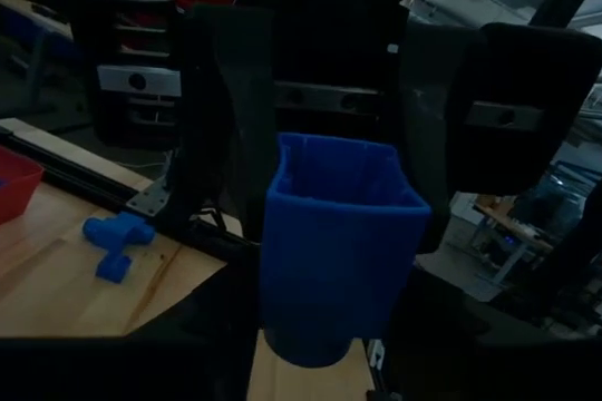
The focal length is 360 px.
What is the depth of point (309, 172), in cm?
9.7
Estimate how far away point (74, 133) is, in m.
2.794
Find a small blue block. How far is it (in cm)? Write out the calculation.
Position in the image: (112, 269)
Edge pixels: (107, 279), (120, 253)
Size in the image = sqrt((120 - 107)**2 + (279 - 253)**2) = 29 px
Actual size ~ 3.5 cm
Distance = focal length * actual size / size in the image = 360 * 3.5 / 29 = 43.4 cm
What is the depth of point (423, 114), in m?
0.098
